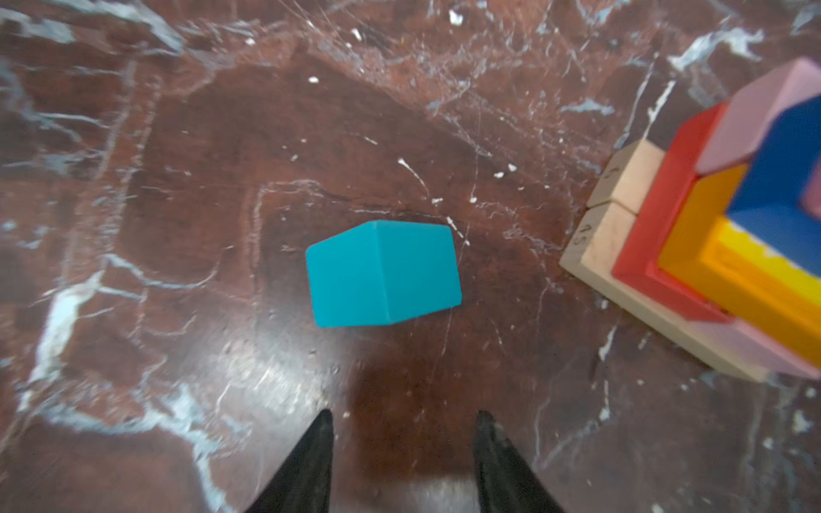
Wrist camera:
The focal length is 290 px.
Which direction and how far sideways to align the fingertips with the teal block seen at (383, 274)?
It's 0.4 centimeters left.
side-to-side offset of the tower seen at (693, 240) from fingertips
Something like 8.0 centimeters right.
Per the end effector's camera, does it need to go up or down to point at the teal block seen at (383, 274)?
Looks like up.
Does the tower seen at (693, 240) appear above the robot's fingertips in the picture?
Yes.
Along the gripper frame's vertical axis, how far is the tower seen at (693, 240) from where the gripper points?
Target offset 5.7 centimeters up.
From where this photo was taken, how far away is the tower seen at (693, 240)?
The tower seen at (693, 240) sits about 7.7 centimeters away.
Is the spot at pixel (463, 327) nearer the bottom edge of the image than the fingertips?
No.
